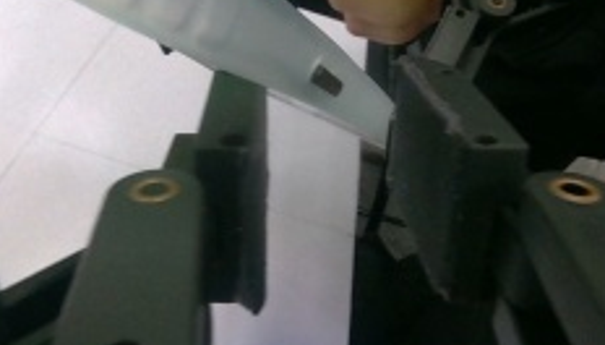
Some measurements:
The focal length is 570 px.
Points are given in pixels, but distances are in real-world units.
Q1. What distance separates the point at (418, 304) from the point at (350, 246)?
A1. ~5.5cm.

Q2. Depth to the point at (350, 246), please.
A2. ~34.7cm.

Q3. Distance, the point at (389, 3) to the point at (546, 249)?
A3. ~18.1cm.

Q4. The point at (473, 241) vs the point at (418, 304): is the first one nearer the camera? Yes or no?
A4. Yes.

